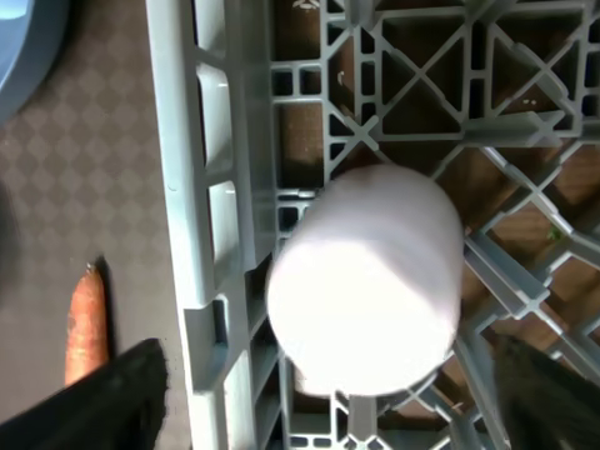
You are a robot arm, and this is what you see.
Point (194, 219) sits 12cm from the camera.
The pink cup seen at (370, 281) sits 11cm from the camera.
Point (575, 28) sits 17cm from the camera.
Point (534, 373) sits 7cm from the camera.
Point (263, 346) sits 20cm from the camera.
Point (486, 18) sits 17cm from the camera.
